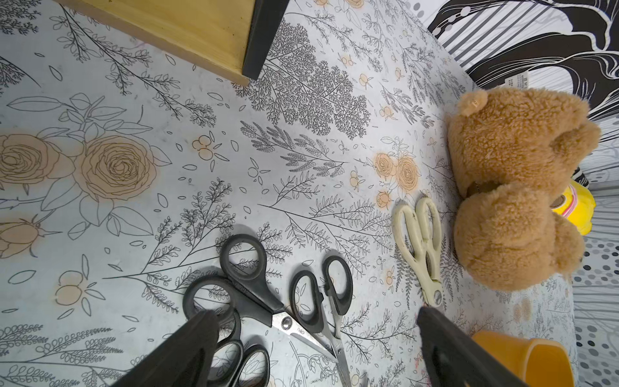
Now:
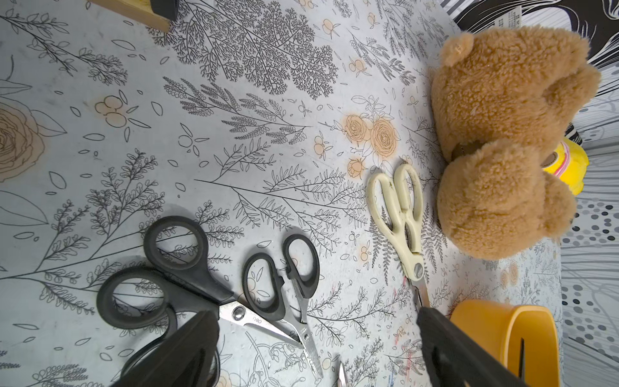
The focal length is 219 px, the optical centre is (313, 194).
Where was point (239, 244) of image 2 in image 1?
[288, 261]
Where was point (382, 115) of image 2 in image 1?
[406, 154]
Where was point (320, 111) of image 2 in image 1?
[355, 150]
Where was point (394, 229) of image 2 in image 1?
[416, 257]
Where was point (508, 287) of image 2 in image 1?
[522, 322]
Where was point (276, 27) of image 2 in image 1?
[324, 81]
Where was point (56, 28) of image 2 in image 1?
[172, 84]
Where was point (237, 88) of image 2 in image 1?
[293, 130]
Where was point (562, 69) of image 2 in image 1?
[566, 125]
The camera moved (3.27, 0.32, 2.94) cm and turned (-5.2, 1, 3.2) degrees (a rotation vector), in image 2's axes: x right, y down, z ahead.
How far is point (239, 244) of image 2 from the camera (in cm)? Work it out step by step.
Match in image 1: (288, 261)
Lens distortion: small
With the camera's turn undone = (288, 261) rotated by (5.2, -1, -3.2) degrees = (288, 241)
Parallax in x = 288 - 239 = 49 px
Pixels from centre = 288 - 313 = -25 px
Depth = (focal length × move right - pixels from centre × move ahead) / parallax = (219 × 3.27 - (-25) × 2.94) / 49 = (716.13 - (-73.5)) / 49 = 789.63 / 49 = 16.1 cm
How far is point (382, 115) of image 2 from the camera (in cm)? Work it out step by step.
Match in image 1: (406, 154)
Lens distortion: small
With the camera's turn undone = (406, 154) rotated by (5.2, -1, -3.2) degrees = (401, 128)
Parallax in x = 401 - 382 = 19 px
Pixels from centre = 401 - 313 = 88 px
Depth = (focal length × move right - pixels from centre × move ahead) / parallax = (219 × 3.27 - 88 × 2.94) / 19 = (716.13 - 258.72) / 19 = 457.41 / 19 = 24.1 cm
